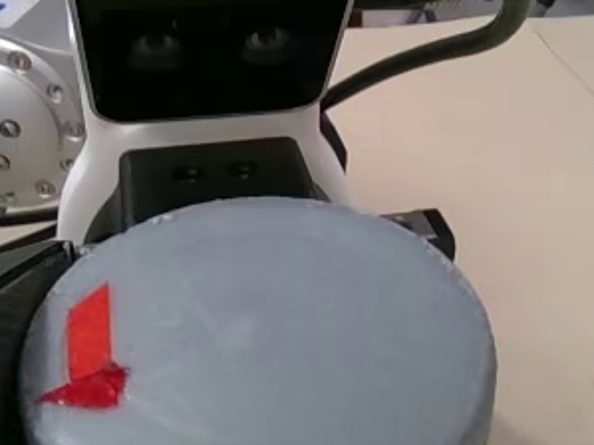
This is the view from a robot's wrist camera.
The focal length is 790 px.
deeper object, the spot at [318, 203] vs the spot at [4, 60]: spot at [4, 60]
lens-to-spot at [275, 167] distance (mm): 141
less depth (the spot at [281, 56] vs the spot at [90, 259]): spot at [90, 259]
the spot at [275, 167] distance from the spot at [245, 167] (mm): 5
